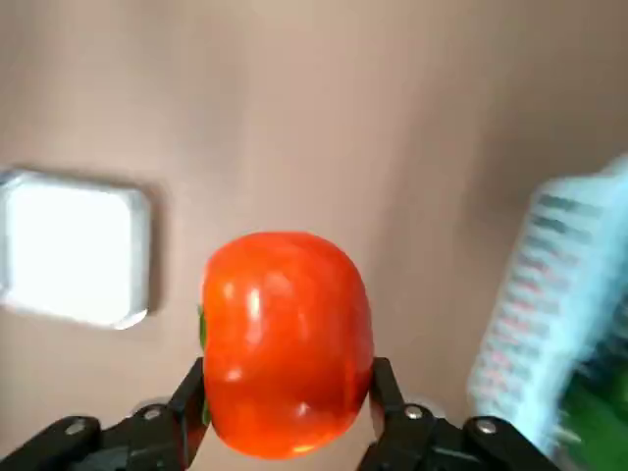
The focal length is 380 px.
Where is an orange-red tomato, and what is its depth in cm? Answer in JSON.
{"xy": [288, 347], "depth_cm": 11.8}
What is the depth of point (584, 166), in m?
0.319
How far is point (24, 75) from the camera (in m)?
0.394
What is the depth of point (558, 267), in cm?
23.0
